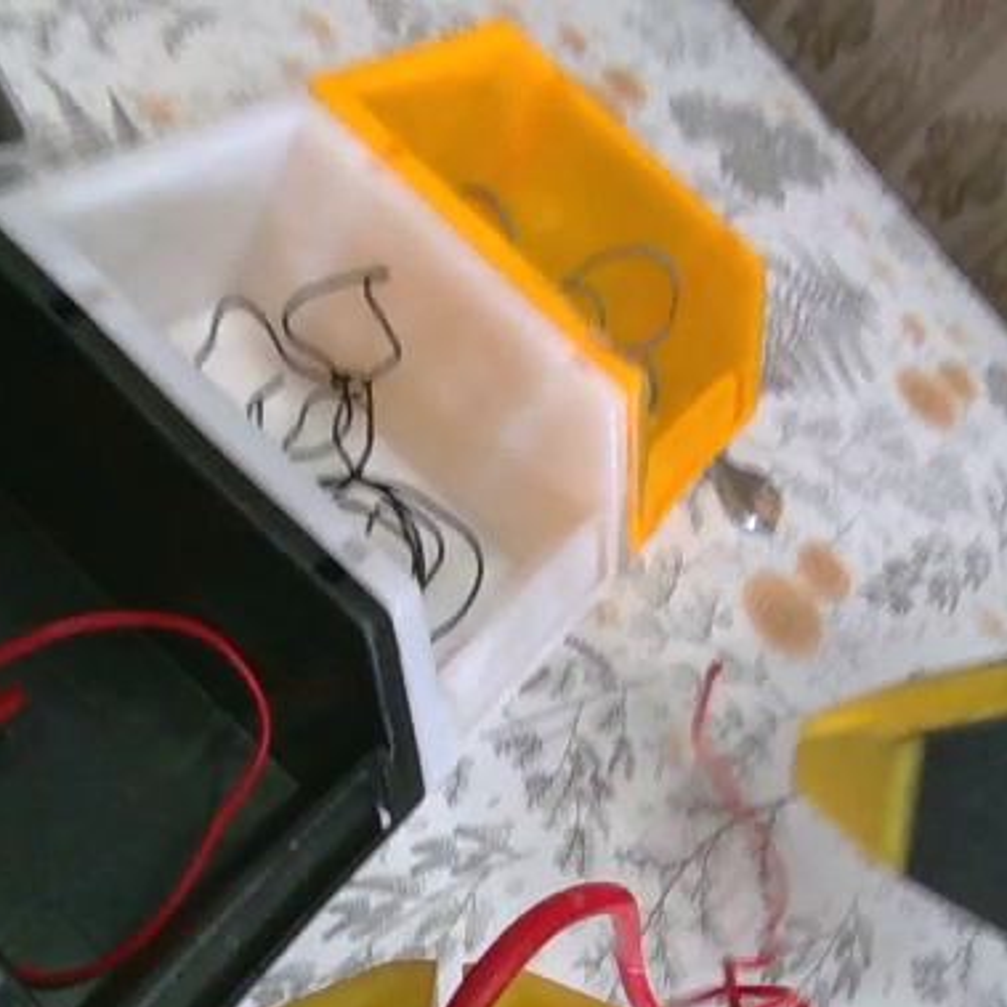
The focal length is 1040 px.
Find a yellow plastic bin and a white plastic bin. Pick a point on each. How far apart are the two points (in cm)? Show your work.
Yellow plastic bin: at (476, 118), depth ≈ 39.9 cm
White plastic bin: at (259, 205), depth ≈ 33.3 cm
Offset across the image ≈ 9.6 cm
Depth offset = 39.9 − 33.3 = 6.6 cm
Straight-line distance = √(offset across the image² + depth offset²) = √(9.6² + 6.6²) = 11.6 cm
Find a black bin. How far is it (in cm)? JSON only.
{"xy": [22, 843], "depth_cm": 25.9}
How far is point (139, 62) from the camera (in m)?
0.412
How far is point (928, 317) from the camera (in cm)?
60.0
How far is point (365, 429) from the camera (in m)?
0.360
